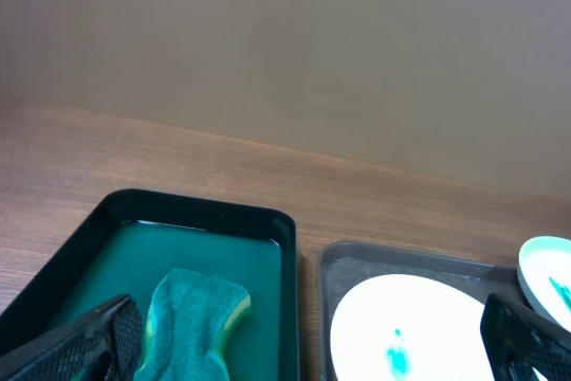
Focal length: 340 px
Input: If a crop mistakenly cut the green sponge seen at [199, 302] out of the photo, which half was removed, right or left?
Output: left
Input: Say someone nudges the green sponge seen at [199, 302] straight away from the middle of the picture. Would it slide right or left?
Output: left
